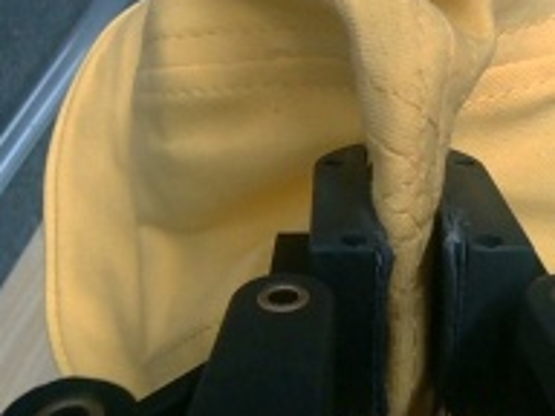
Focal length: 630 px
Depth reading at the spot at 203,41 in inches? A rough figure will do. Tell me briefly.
Depth: 5 in.
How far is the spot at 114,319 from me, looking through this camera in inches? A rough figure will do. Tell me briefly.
8 in.
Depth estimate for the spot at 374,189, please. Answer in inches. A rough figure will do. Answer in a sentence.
I'd say 4 in.
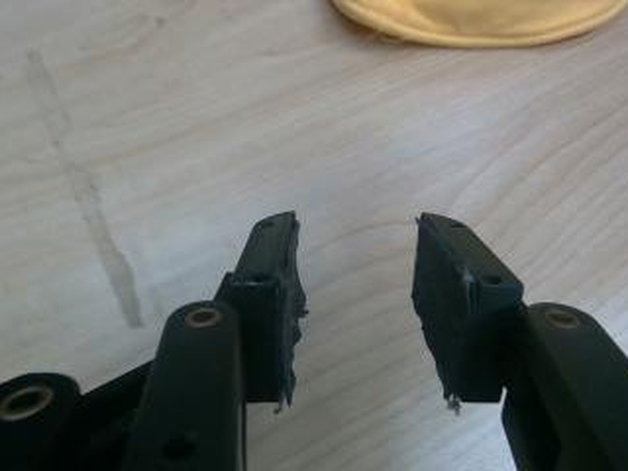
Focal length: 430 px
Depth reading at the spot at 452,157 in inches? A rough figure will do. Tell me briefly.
Depth: 7 in.
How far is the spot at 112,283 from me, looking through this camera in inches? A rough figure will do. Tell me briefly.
7 in.
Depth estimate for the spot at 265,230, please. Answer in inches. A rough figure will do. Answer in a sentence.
I'd say 4 in.
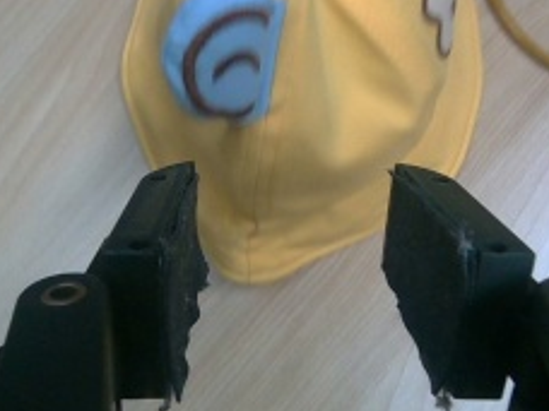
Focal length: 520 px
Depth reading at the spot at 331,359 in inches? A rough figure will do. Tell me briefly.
Depth: 10 in.
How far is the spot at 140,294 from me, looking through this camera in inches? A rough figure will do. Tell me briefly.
3 in.
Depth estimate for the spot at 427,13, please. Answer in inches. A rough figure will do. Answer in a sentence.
I'd say 8 in.
